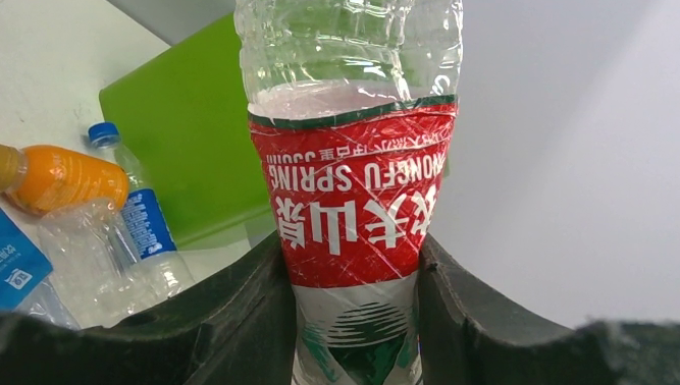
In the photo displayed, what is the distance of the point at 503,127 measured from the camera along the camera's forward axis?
0.790 metres

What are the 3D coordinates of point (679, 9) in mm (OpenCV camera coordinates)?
(604, -326, 732)

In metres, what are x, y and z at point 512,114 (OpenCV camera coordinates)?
(0.317, -0.143, 0.788)

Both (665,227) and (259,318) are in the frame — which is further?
(665,227)

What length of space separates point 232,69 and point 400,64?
464 mm

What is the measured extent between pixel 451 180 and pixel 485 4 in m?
0.354

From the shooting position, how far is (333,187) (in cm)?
10.0

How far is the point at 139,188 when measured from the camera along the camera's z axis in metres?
0.511

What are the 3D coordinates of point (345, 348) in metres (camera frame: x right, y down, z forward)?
(0.001, 0.038, 0.109)

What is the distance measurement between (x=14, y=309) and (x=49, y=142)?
0.694 ft

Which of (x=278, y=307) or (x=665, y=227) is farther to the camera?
(x=665, y=227)

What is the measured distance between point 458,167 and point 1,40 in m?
0.666

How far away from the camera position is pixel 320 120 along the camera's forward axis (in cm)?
9.7

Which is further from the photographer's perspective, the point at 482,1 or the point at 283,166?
the point at 482,1

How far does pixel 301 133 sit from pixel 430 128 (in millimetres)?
30

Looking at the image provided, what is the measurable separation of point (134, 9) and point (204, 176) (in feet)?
1.266

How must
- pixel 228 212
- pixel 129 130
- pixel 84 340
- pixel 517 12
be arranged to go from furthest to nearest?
pixel 517 12 → pixel 129 130 → pixel 228 212 → pixel 84 340

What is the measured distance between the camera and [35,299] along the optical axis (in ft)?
1.170

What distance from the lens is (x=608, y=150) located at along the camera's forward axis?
734mm

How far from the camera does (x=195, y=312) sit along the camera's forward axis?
0.083 m

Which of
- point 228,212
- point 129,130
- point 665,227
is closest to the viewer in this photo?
point 228,212

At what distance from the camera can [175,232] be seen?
55.0 cm

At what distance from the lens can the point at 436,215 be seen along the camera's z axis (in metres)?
0.802
